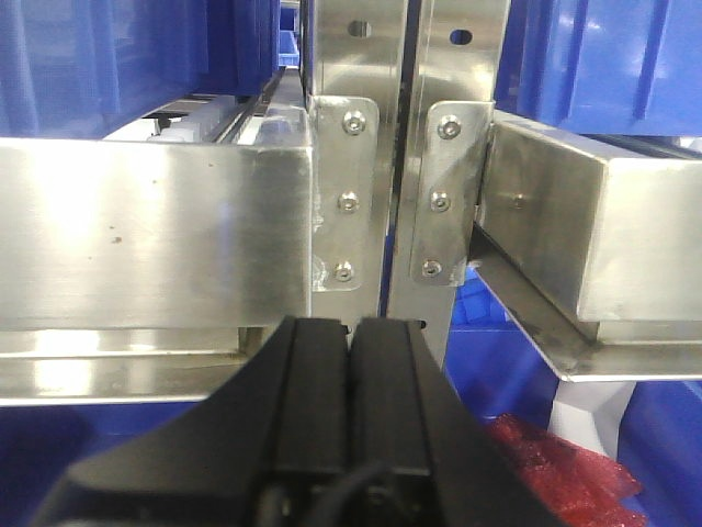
How far does the camera sit from the surface at <480, 500>? (Unit: cm) Answer: 6.7 centimetres
Okay, how far behind the surface at <246, 258> does the surface at <326, 245> sit? (Unit: cm) Answer: 13.7 centimetres
How far does the camera sit from the surface at <559, 209>? (Unit: cm) Answer: 24.7 centimetres
Which of these two is further from the camera: the surface at <632, 512>, the surface at <265, 441>? Answer: the surface at <632, 512>
what depth is the surface at <507, 358> at
(Unit: cm) Answer: 89.5 centimetres
Can you estimate how far the surface at <480, 500> is from the surface at <326, 245>? (Unit: cm) Answer: 27.1 centimetres
